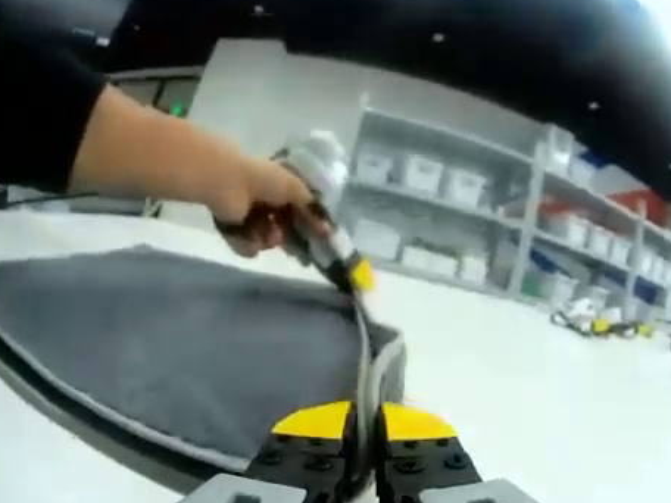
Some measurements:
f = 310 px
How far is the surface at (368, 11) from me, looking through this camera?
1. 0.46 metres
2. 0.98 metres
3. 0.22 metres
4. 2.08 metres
4.
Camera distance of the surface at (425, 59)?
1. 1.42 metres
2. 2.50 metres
2.
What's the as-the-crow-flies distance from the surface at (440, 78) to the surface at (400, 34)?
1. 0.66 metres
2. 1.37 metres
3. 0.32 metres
1.
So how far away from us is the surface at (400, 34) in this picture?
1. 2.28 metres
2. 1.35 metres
1.
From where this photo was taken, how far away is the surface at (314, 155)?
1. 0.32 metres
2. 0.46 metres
1.
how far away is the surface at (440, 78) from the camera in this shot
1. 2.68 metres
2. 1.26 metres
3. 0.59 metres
1.
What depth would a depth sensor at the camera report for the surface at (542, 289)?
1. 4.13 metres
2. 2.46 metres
2.
